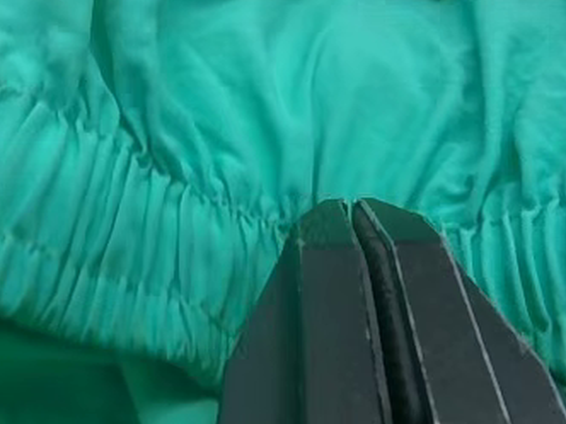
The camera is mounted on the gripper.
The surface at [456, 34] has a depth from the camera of 13 centimeters.
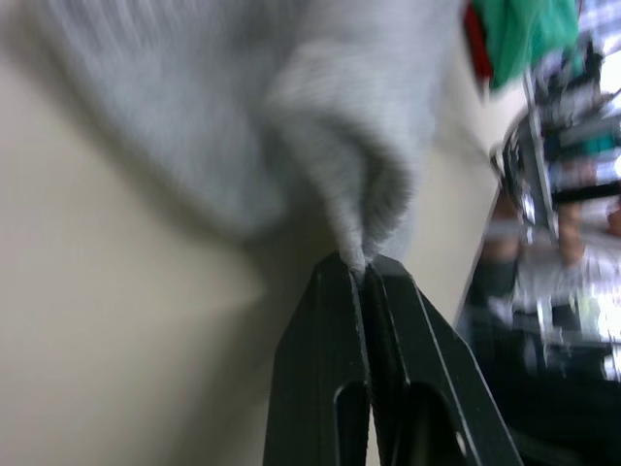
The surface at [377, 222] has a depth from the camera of 8 centimeters.
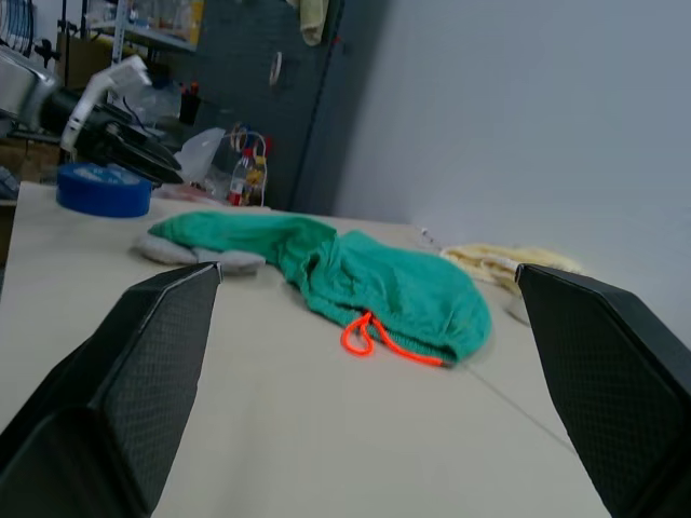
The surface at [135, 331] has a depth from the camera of 6 centimeters.
